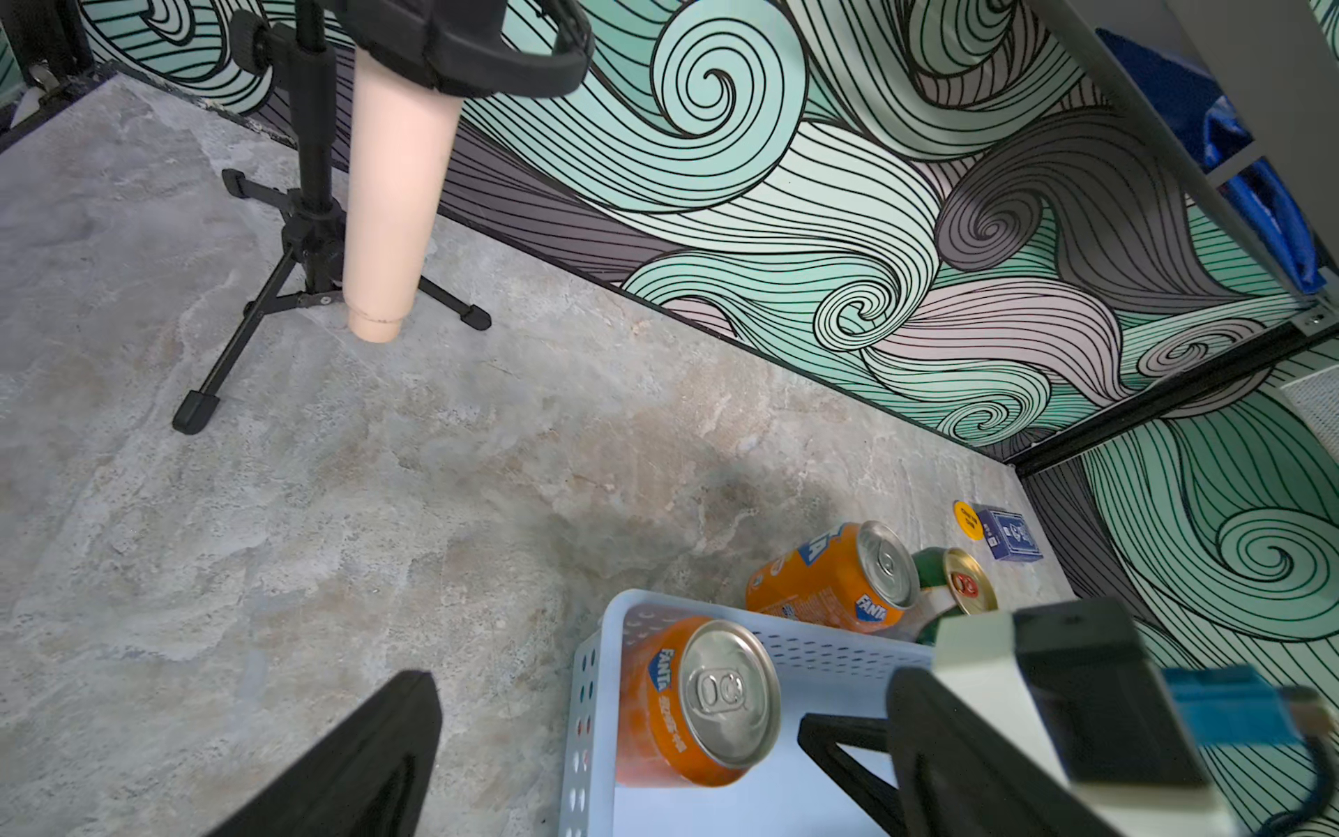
Operator: What would you say the width of the orange can located at (699, 690) is?
A: 0.023 m
B: 0.129 m
C: 0.040 m
D: 0.072 m
Robot: D: 0.072 m
Operator: What distance separates the orange can located at (699, 690) from the camera?
A: 0.864 m
B: 0.198 m
C: 0.414 m
Robot: B: 0.198 m
